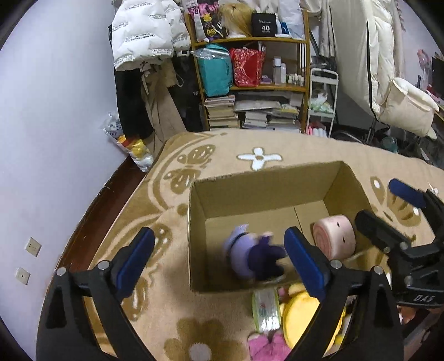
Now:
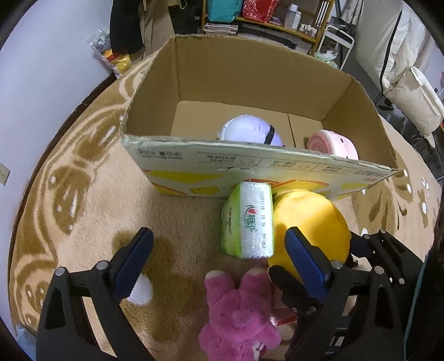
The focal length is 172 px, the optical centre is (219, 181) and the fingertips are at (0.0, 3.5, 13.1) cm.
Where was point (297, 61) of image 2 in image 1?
[293, 173]
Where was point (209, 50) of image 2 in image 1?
[222, 187]
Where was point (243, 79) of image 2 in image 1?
[252, 198]
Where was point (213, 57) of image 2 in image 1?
[226, 191]
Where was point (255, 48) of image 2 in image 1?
[257, 176]
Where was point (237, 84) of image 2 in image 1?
[248, 201]
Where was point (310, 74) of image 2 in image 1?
[304, 177]
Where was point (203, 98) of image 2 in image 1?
[224, 214]
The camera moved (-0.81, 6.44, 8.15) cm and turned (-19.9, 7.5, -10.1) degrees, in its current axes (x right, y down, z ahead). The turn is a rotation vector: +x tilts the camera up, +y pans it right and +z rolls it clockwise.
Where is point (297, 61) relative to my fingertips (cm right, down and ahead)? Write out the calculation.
In image 1: (293, 173)
Lens distortion: too large to triangulate
Estimated depth ≈ 14.9 cm
Right of the camera ≈ 9.2 cm
Down from the camera ≈ -14.1 cm
Offset = (right, down, depth) - fingertips = (9.2, -14.1, 14.9) - (0.0, 3.5, 13.1) = (9.2, -17.6, 1.8) cm
Between the fingers? no
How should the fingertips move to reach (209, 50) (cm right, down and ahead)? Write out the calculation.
In image 1: (222, 187)
Lens distortion: too large to triangulate
Estimated depth ≈ 14.7 cm
Right of the camera ≈ -1.0 cm
Down from the camera ≈ -14.2 cm
Offset = (right, down, depth) - fingertips = (-1.0, -14.2, 14.7) - (0.0, 3.5, 13.1) = (-1.0, -17.7, 1.6) cm
Between the fingers? no
